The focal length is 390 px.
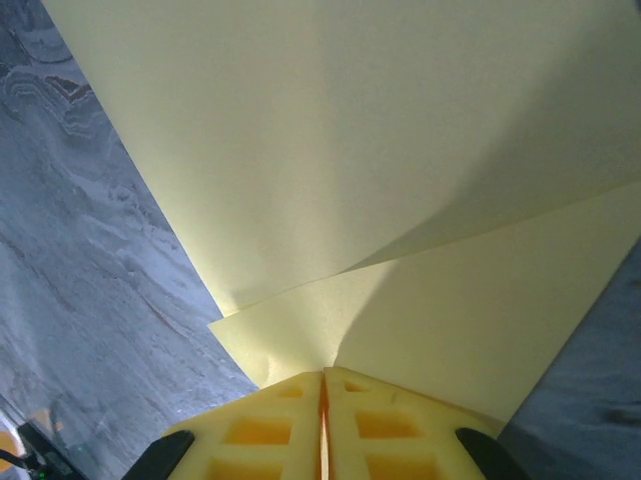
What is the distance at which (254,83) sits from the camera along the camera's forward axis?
0.256 ft

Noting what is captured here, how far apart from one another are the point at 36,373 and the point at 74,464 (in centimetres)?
8.9

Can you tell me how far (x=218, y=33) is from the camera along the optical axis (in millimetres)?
79

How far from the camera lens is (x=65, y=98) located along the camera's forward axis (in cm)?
12.8

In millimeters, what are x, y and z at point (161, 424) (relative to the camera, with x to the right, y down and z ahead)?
(-71, 81, 171)

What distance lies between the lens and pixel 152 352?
0.495 feet

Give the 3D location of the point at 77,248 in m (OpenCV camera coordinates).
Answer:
(-0.102, 0.003, 0.163)

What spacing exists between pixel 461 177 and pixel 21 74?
0.532ft

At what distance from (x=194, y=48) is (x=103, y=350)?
0.514ft

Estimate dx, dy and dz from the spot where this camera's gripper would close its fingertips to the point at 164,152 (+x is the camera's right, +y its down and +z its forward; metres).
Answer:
(-0.043, -0.059, 0.011)

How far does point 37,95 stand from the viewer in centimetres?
13.9

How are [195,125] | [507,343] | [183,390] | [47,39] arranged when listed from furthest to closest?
[183,390], [47,39], [195,125], [507,343]

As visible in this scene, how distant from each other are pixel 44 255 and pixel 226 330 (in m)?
0.137

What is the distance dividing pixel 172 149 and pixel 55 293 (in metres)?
0.149

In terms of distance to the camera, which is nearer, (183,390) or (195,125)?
(195,125)

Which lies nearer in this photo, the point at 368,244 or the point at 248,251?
the point at 368,244

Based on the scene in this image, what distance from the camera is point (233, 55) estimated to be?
79 mm

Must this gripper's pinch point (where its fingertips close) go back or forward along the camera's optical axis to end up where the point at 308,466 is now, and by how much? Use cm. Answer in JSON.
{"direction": "back", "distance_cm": 3.8}

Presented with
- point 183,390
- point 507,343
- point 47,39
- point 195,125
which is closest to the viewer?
point 507,343

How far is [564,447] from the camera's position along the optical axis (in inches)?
2.53

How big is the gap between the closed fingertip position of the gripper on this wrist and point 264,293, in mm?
27

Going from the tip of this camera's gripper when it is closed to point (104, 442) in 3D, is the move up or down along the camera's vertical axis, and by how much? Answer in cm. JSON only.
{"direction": "down", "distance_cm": 9.0}

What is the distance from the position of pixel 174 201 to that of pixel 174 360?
0.065 m

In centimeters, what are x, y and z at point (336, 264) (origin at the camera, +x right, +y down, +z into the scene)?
(0.3, 0.5, 8.0)

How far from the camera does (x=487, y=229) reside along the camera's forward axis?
0.060 meters

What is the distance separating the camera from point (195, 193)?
0.101m

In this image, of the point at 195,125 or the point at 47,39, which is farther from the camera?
the point at 47,39
